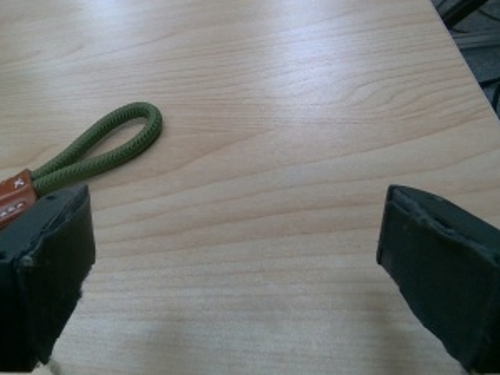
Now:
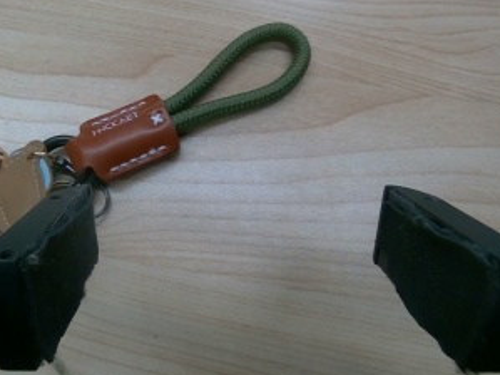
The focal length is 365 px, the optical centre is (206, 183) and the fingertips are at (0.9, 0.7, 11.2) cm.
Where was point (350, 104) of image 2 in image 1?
[199, 149]
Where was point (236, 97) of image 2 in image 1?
[92, 159]
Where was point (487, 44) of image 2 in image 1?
[323, 84]
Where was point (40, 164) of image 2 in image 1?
out of view
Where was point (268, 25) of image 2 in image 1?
[127, 106]
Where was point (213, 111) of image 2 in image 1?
[69, 172]
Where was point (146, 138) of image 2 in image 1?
[7, 199]
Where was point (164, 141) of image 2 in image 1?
[22, 199]
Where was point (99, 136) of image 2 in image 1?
out of view
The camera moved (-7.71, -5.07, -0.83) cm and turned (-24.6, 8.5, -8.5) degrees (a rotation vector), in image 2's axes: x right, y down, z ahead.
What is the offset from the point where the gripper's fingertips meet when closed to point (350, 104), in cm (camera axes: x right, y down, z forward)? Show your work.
Same point in image 1: (199, 149)
Lens distortion: small
Corrected for the turn = (199, 149) rotated by (24.6, -8.5, 8.5) degrees = (157, -34)
Disparity in x = 157 − 350 = -193 px
Pixels from centre = 157 − 206 = -49 px
Depth = (focal length × move right − pixels from centre × move ahead) ÷ disparity = (365 × (-7.71) − (-49) × (-0.83)) ÷ (-193) = (-2814.15 − 40.67) ÷ (-193) = -2854.82 ÷ (-193) = 14.8 cm
Right of the camera = (x − centre x) × depth ÷ focal length = (350 − 206) × 14.8 ÷ 365 = 5.8 cm
Down from the camera = (y − centre y) × depth ÷ focal length = (104 − 183) × 14.8 ÷ 365 = -3.2 cm
From the fingertips = (right, down, depth) − fingertips = (5.8, -3.2, 14.8) − (0.9, 0.7, 11.2) = (4.9, -3.9, 3.6) cm
Between the fingers? no
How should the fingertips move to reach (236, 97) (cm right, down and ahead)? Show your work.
Same point in image 1: (92, 159)
Lens distortion: small
Corrected for the turn = (92, 159) rotated by (24.6, -8.5, 8.5) degrees = (25, -48)
Disparity in x = 25 − 236 = -211 px
Pixels from centre = 25 − 206 = -181 px
Depth = (focal length × move right − pixels from centre × move ahead) ÷ disparity = (365 × (-7.71) − (-181) × (-0.83)) ÷ (-211) = (-2814.15 − 150.23) ÷ (-211) = -2964.38 ÷ (-211) = 14.0 cm
Right of the camera = (x − centre x) × depth ÷ focal length = (236 − 206) × 14.0 ÷ 365 = 1.2 cm
Down from the camera = (y − centre y) × depth ÷ focal length = (97 − 183) × 14.0 ÷ 365 = -3.3 cm
From the fingertips = (right, down, depth) − fingertips = (1.2, -3.3, 14.0) − (0.9, 0.7, 11.2) = (0.3, -4.0, 2.8) cm
Between the fingers? no
